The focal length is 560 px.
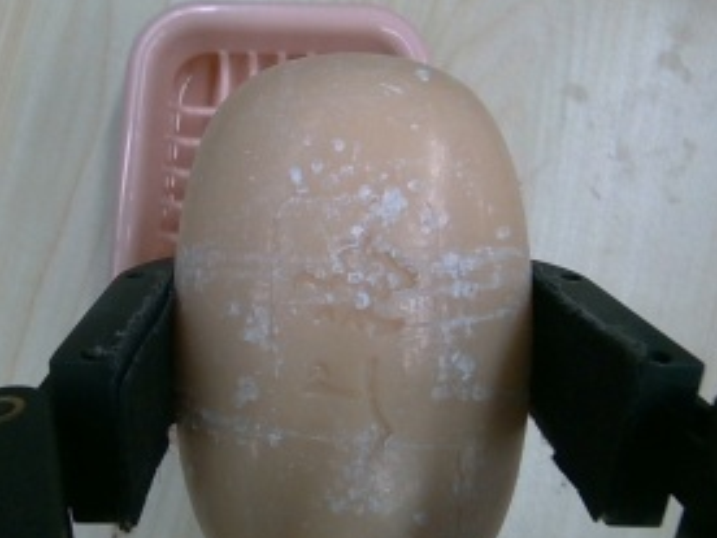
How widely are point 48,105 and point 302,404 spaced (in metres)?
0.163

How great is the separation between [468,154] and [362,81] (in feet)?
0.059

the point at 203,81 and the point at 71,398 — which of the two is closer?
the point at 71,398

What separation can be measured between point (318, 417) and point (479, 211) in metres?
0.035

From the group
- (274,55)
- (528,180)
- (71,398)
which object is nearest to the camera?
(71,398)

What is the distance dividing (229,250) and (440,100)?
0.120 feet

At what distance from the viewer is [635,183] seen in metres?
0.190

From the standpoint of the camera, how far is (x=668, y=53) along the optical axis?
0.193m

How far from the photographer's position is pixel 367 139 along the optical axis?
76mm

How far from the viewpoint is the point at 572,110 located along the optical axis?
0.190m

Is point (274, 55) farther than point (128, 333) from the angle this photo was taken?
Yes

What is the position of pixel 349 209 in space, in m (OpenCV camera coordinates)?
(-0.001, -0.008, 0.074)

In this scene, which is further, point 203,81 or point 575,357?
point 203,81

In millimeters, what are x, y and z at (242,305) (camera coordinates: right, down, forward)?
(-16, 5, 74)

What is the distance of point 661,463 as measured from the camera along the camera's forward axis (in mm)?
74

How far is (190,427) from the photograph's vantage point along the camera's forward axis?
8.0cm

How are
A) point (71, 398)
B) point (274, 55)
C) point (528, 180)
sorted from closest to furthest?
point (71, 398)
point (274, 55)
point (528, 180)

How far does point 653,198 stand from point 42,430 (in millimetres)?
188

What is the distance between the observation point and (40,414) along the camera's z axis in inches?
2.38

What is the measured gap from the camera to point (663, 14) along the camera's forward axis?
0.194m

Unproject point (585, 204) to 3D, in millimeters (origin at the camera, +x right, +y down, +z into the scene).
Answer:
(72, -21, 189)

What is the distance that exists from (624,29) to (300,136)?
0.162m

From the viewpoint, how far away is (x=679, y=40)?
19.4 cm
